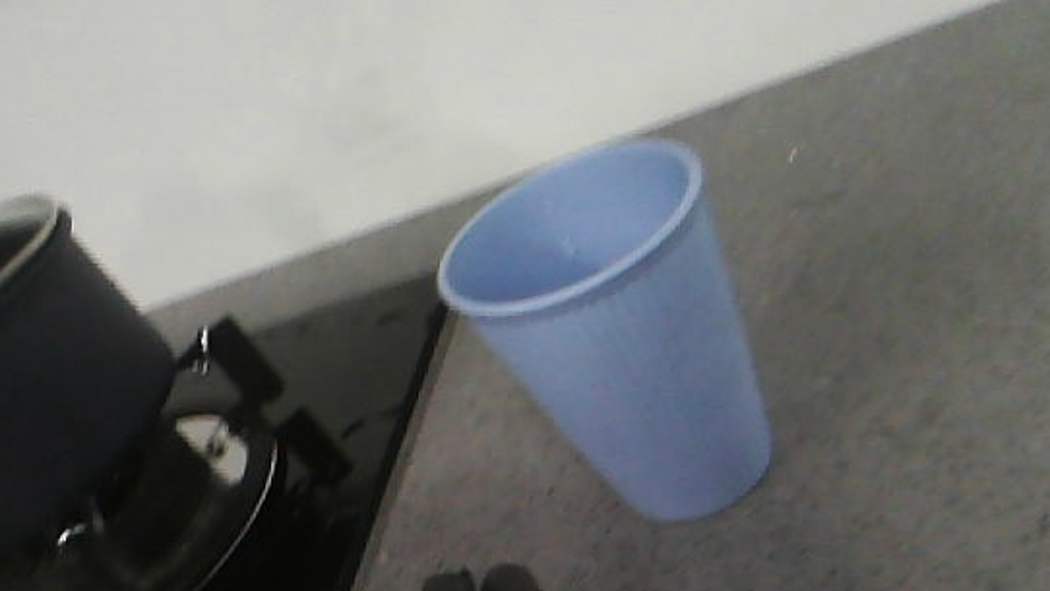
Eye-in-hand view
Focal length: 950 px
**Question:** The pot at pixel <14, 374> is where the light blue cup at pixel <642, 336> has to end up. Which way does it move, left or right?
**Answer:** left

**Question:** Suppose the fingers open to 1 inch. Is the light blue cup at pixel <642, 336> too wide to slip between them? (Y/N)
**Answer:** Y

